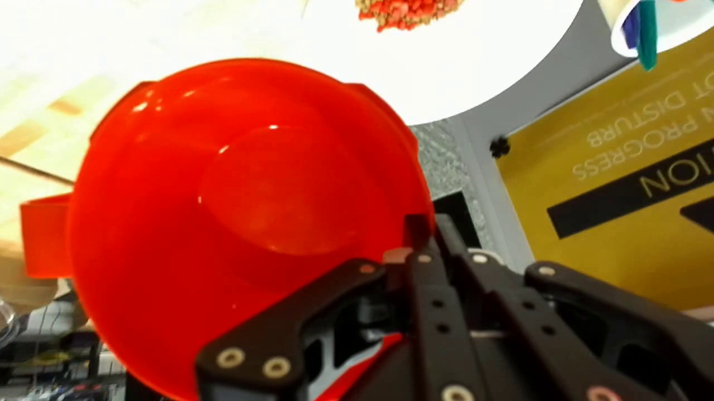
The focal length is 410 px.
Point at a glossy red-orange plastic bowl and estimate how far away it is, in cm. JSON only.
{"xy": [251, 182], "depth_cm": 21.0}
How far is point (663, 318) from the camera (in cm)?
10.1
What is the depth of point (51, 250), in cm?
16.6
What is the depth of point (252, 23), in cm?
38.9
